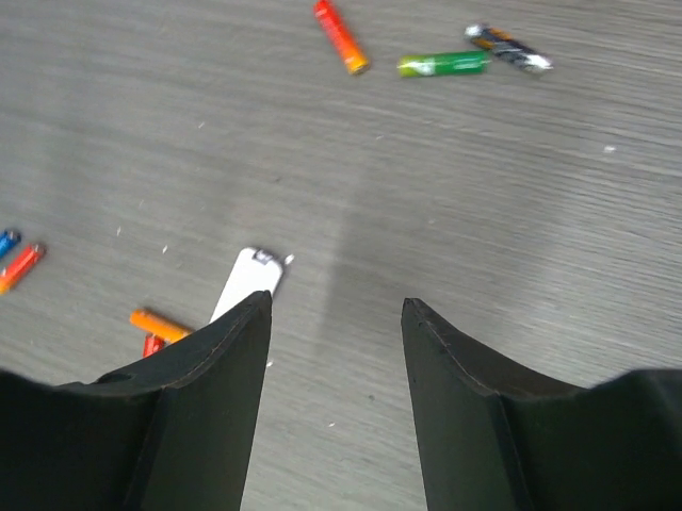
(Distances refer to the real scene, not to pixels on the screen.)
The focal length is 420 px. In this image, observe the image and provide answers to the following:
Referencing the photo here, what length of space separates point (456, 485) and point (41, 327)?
294mm

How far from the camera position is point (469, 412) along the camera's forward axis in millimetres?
72

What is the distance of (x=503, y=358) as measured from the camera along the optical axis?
9.1 cm

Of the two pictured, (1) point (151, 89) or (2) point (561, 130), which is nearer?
(2) point (561, 130)

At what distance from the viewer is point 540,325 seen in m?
0.21

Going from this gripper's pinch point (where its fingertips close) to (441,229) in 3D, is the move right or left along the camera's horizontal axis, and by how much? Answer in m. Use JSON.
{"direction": "right", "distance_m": 0.054}

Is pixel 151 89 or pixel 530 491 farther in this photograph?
pixel 151 89

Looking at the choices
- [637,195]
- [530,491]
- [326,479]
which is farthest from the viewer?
[326,479]

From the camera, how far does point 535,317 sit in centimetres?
20.9

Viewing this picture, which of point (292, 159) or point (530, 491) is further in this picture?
point (292, 159)

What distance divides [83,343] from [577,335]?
11.43 inches

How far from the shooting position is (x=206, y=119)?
242 millimetres

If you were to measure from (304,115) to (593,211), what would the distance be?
15.6 cm

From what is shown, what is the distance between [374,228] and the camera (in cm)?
22.5

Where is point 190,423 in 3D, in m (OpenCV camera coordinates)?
(-0.027, 0.029, 0.072)

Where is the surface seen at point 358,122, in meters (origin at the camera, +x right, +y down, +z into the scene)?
(0.009, -0.071, 0.224)

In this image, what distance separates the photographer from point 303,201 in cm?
23.2

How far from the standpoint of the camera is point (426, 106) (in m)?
0.22

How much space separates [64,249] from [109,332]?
0.06 meters

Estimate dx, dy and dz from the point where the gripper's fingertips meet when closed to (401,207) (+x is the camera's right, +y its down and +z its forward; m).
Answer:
(0.034, -0.043, 0.072)

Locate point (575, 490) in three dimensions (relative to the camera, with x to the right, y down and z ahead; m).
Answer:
(0.026, 0.026, 0.046)

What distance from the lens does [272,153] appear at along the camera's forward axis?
0.23 metres

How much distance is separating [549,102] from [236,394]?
0.645 ft

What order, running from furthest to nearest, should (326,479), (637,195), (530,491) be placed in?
(326,479) → (637,195) → (530,491)

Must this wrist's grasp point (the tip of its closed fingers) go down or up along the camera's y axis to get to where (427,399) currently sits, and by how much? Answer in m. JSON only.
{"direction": "down", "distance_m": 0.018}

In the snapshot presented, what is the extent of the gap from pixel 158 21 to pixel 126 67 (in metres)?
0.03

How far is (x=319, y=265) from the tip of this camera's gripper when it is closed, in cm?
8.4
